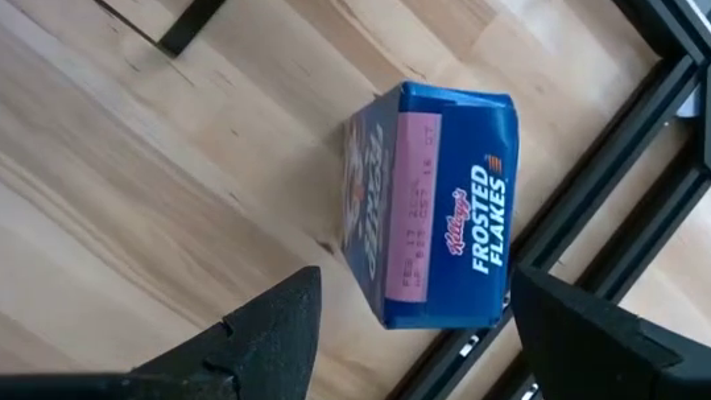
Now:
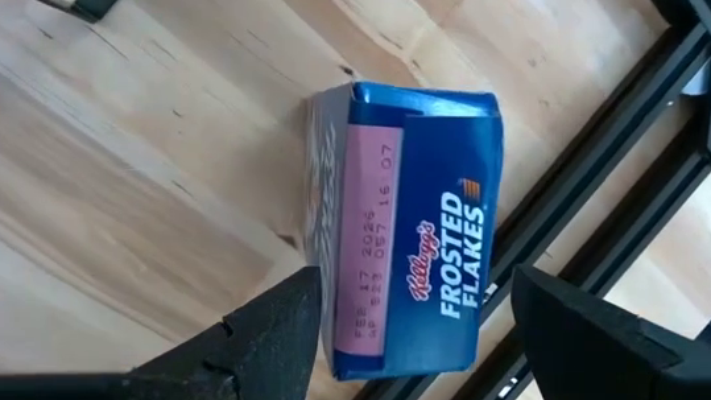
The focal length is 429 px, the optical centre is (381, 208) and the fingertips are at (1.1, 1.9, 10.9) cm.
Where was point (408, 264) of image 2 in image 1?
[446, 223]
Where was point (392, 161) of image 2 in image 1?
[433, 139]
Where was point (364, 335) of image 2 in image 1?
[411, 284]
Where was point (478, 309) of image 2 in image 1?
[502, 269]
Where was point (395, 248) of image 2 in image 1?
[435, 210]
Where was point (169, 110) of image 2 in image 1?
[228, 130]
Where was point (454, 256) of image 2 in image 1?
[482, 219]
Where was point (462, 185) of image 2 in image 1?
[487, 160]
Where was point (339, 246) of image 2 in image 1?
[389, 212]
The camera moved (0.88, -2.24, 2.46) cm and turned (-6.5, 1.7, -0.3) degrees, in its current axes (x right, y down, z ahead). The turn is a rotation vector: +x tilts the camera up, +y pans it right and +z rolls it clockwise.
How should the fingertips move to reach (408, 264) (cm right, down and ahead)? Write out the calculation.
Match in image 1: (446, 223)
Lens distortion: small
Corrected for the turn = (446, 223) rotated by (6.5, -1.7, 0.3) degrees = (433, 175)
Disparity in y = 175 - 264 = -89 px
Pixels from centre = 175 - 208 = -33 px
Depth = (focal length * move down - pixels from centre * move ahead) / disparity = (429 * (-2.24) - (-33) * 2.46) / (-89) = (-960.96 - (-81.18)) / (-89) = -879.78 / (-89) = 9.9 cm
Right of the camera = (x - centre x) * depth / focal length = (408 - 381) * 9.9 / 429 = 0.6 cm
Down from the camera = (y - centre y) * depth / focal length = (264 - 208) * 9.9 / 429 = 1.3 cm
Offset = (right, down, depth) - fingertips = (0.6, 1.3, 9.9) - (1.1, 1.9, 10.9) = (-0.5, -0.6, -1.0) cm
Between the fingers? yes
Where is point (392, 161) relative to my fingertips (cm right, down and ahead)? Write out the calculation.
Match in image 1: (433, 139)
Lens distortion: small
Corrected for the turn = (433, 139) rotated by (6.5, -1.7, 0.3) degrees = (422, 88)
Disparity in y = 88 - 161 = -73 px
Pixels from centre = 88 - 208 = -120 px
Depth = (focal length * move down - pixels from centre * move ahead) / disparity = (429 * (-2.24) - (-120) * 2.46) / (-73) = (-960.96 - (-295.2)) / (-73) = -665.76 / (-73) = 9.1 cm
Right of the camera = (x - centre x) * depth / focal length = (392 - 381) * 9.1 / 429 = 0.2 cm
Down from the camera = (y - centre y) * depth / focal length = (161 - 208) * 9.1 / 429 = -1.0 cm
Offset = (right, down, depth) - fingertips = (0.2, -1.0, 9.1) - (1.1, 1.9, 10.9) = (-0.9, -2.9, -1.8) cm
Between the fingers? no
